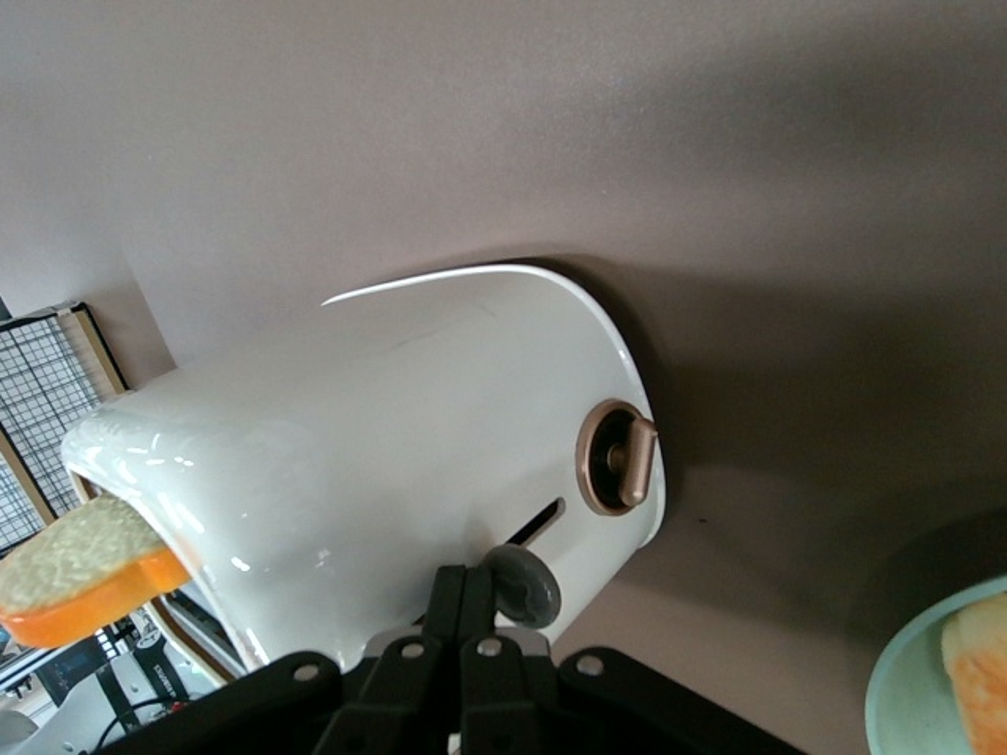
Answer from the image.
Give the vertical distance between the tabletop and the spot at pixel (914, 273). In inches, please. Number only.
0.0

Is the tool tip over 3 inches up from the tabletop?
yes

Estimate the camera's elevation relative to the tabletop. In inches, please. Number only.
7.5

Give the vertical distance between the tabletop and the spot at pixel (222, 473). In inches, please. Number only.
5.9

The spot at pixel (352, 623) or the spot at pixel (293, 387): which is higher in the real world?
spot at pixel (352, 623)

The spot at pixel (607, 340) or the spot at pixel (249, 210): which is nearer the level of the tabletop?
spot at pixel (249, 210)

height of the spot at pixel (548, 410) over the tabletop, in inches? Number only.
2.5

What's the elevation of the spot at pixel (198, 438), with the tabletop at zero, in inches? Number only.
5.8

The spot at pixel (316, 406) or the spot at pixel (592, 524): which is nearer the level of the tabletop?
spot at pixel (592, 524)

